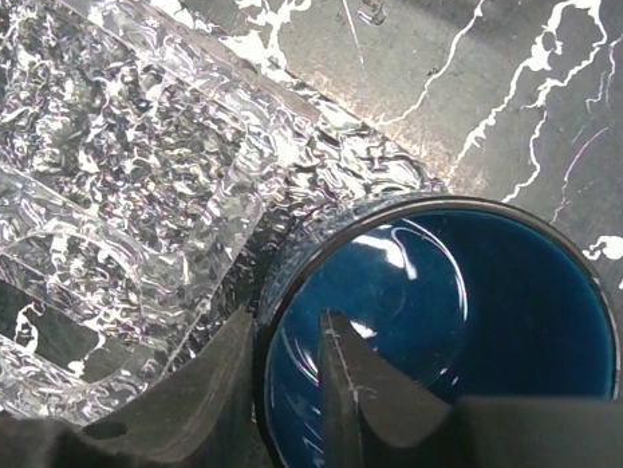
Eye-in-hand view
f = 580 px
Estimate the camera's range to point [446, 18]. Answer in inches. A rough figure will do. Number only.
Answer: 9
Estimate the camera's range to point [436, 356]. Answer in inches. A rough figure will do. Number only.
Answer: 9
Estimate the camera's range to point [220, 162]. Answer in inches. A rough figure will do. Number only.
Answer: 8
